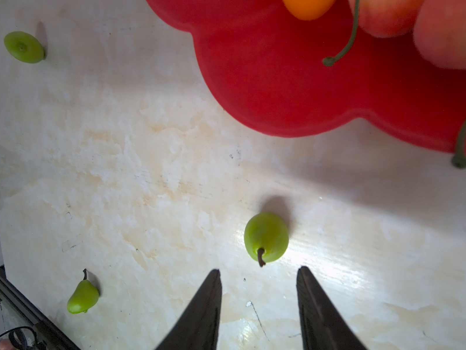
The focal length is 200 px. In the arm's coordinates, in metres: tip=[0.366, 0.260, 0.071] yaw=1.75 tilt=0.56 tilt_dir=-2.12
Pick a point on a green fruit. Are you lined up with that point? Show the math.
Green fruit: at (265, 236)
Going straight down, the gripper lands at: (279, 245)
Error right in the image ≈ -0.008 m
Error up in the image ≈ 0.006 m
Image right, in the arm's axes = (cos(yaw), sin(yaw)) = (cos(1.75), sin(1.75)) = (-0.178, 0.984)
Image up, in the arm's axes = (-sin(yaw), cos(yaw)) = (-0.984, -0.178)
Move = error right · image right + error up · image up = -0.008 · (-0.178, 0.984) + 0.006 · (-0.984, -0.178) = (-0.004, -0.009) m
New position = tip + move = (0.366, 0.260) + (-0.004, -0.009) = (0.362, 0.251) m
Length of the move = √((-0.004)² + (-0.009)²) = 0.010 m
Lined up (within 0.02 m)? 0.010 < 0.02, so yes
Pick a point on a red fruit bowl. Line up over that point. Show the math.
Red fruit bowl: at (261, 51)
Going straight down, the gripper lands at: (279, 245)
Error right in the image ≈ -0.006 m
Error up in the image ≈ 0.106 m
Image right, in the arm's axes = (cos(yaw), sin(yaw)) = (cos(1.75), sin(1.75)) = (-0.178, 0.984)
Image up, in the arm's axes = (-sin(yaw), cos(yaw)) = (-0.984, -0.178)
Move = error right · image right + error up · image up = -0.006 · (-0.178, 0.984) + 0.106 · (-0.984, -0.178) = (-0.103, -0.025) m
New position = tip + move = (0.366, 0.260) + (-0.103, -0.025) = (0.263, 0.235) m
Length of the move = √((-0.103)² + (-0.025)²) = 0.106 m
Lined up before moving (within 0.02 m)? 0.106 ≥ 0.02, so no
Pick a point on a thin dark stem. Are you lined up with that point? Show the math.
Thin dark stem: at (329, 61)
Going straight down, the gripper lands at: (279, 245)
Error right in the image ≈ 0.030 m
Error up in the image ≈ 0.092 m
Image right, in the arm's axes = (cos(yaw), sin(yaw)) = (cos(1.75), sin(1.75)) = (-0.178, 0.984)
Image up, in the arm's axes = (-sin(yaw), cos(yaw)) = (-0.984, -0.178)
Move = error right · image right + error up · image up = 0.030 · (-0.178, 0.984) + 0.092 · (-0.984, -0.178) = (-0.096, 0.013) m
New position = tip + move = (0.366, 0.260) + (-0.096, 0.013) = (0.270, 0.273) m
Length of the move = √((-0.096)² + 0.013²) = 0.097 m
Lined up (within 0.02 m)? 0.097 ≥ 0.02, so no
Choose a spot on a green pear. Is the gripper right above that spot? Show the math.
Green pear: at (84, 297)
Going straight down, the gripper lands at: (279, 245)
Error right in the image ≈ -0.270 m
Error up in the image ≈ -0.125 m
Image right, in the arm's axes = (cos(yaw), sin(yaw)) = (cos(1.75), sin(1.75)) = (-0.178, 0.984)
Image up, in the arm's axes = (-sin(yaw), cos(yaw)) = (-0.984, -0.178)
Move = error right · image right + error up · image up = -0.270 · (-0.178, 0.984) + (-0.125) · (-0.984, -0.178) = (0.171, -0.243) m
New position = tip + move = (0.366, 0.260) + (0.171, -0.243) = (0.537, 0.017) m
Length of the move = √(0.171² + (-0.243)²) = 0.297 m
Lined up (within 0.02 m)? 0.297 ≥ 0.02, so no
